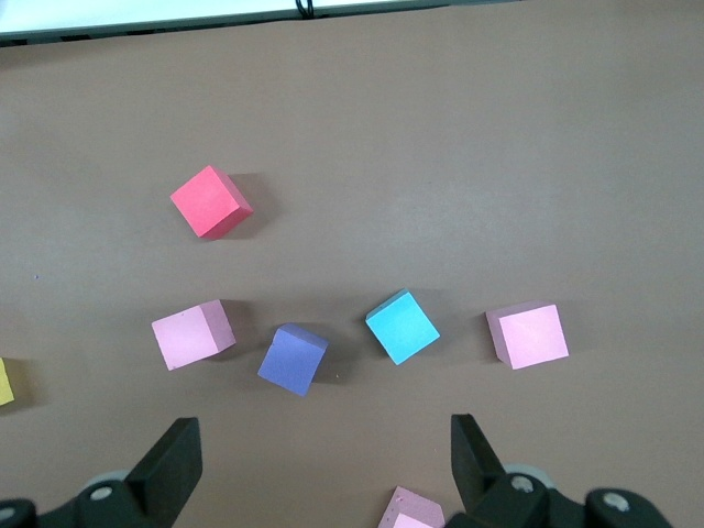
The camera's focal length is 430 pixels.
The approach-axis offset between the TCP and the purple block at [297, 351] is 0.306 metres.
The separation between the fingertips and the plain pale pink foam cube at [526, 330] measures 0.356 metres.
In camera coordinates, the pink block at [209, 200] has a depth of 0.479 metres.
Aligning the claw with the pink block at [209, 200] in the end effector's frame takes 0.149 metres to the left and 0.096 metres up.
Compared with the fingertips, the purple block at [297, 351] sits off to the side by 0.050 metres to the left.
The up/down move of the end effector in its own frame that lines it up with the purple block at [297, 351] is 0.072 metres down.
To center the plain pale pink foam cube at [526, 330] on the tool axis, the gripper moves 0.200 metres to the right and 0.045 metres down.
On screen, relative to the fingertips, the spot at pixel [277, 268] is higher.
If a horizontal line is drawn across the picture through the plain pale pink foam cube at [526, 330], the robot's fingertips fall below it.
